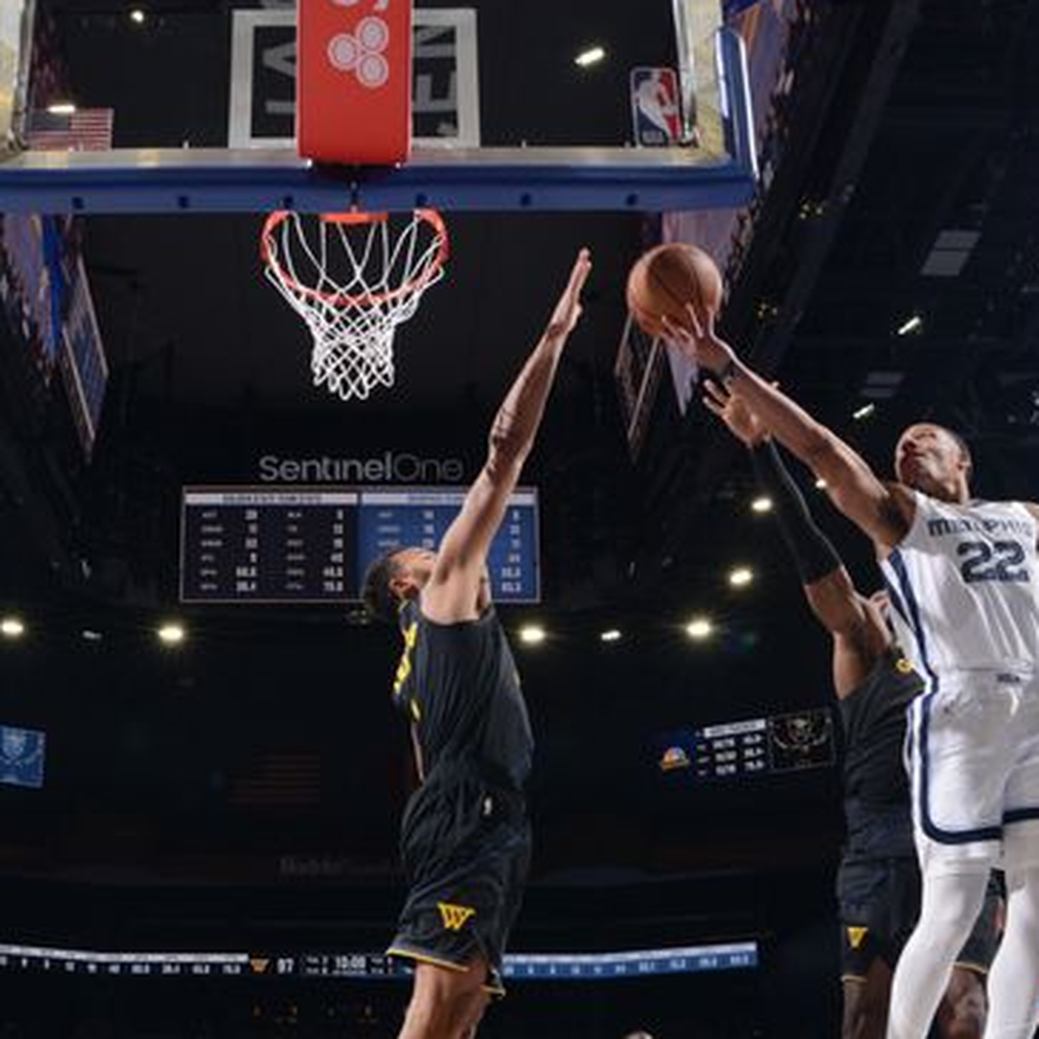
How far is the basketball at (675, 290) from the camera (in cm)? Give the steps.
Edges: (625, 291), (725, 291)
True size ~ 30.7 cm
Size in pixels = 725 - 625 = 100 px
Focal length ~ 1620 px
Depth = focal length * true size / size in pixels = 1620 * 30.7 / 100 = 497.3 cm
